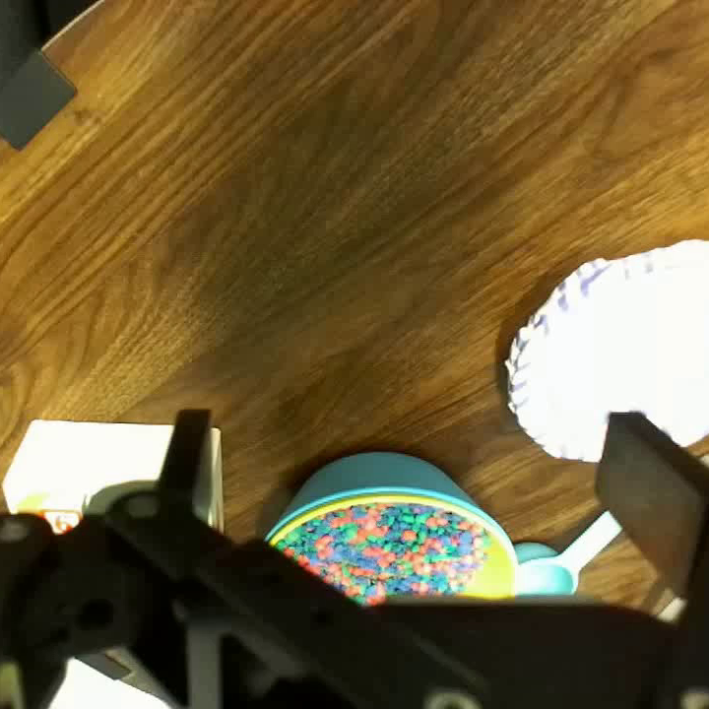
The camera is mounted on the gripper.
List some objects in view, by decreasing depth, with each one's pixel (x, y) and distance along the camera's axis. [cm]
- teal measuring spoon: [542, 571], 54.8 cm
- white box: [60, 471], 46.9 cm
- teal bowl: [393, 480], 45.2 cm

